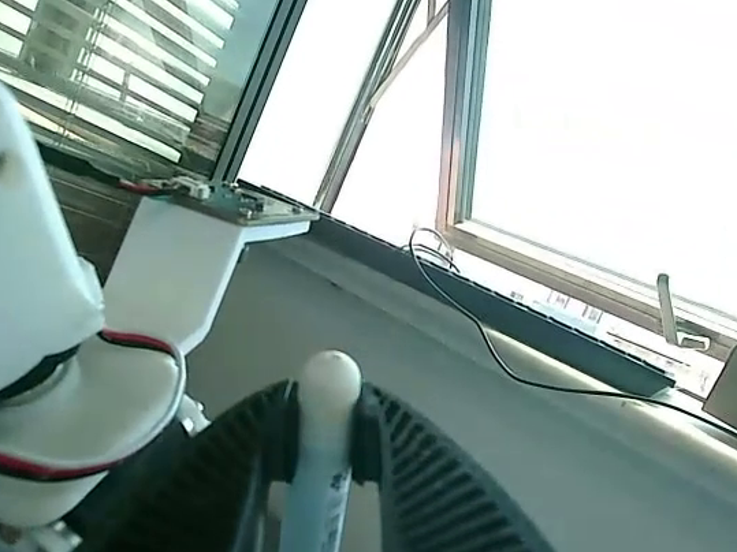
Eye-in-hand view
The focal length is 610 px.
camera distance: the white pen near [320, 470] less than the surface at [443, 424]?
Answer: Yes.
How far into the scene is the surface at [112, 405], counting from the camera, in m?
Answer: 0.135 m.
Which is farther out, the surface at [319, 267] or the surface at [417, 11]?
Answer: The surface at [417, 11].
does the surface at [462, 476] sit further than 0.2 m away from the lens
Answer: No.
